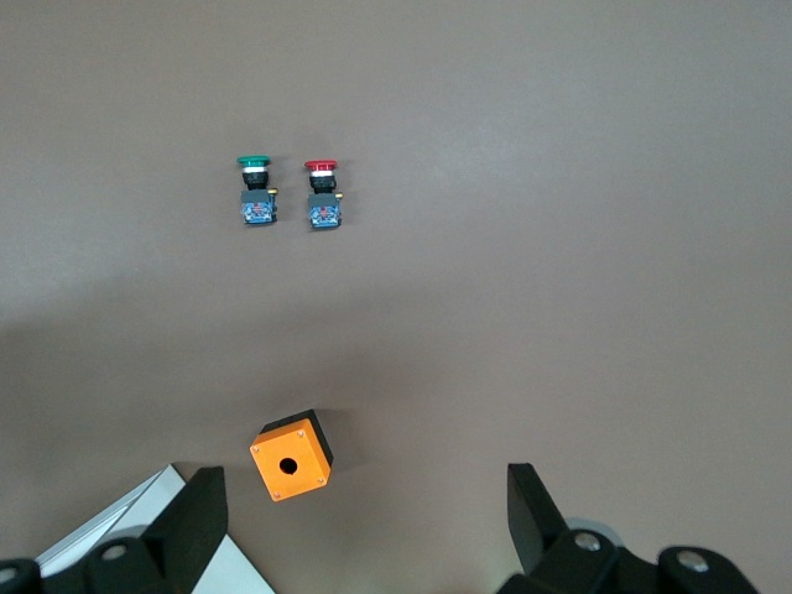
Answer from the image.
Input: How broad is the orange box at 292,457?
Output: 8.7 centimeters
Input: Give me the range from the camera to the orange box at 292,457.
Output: 58.1 centimeters
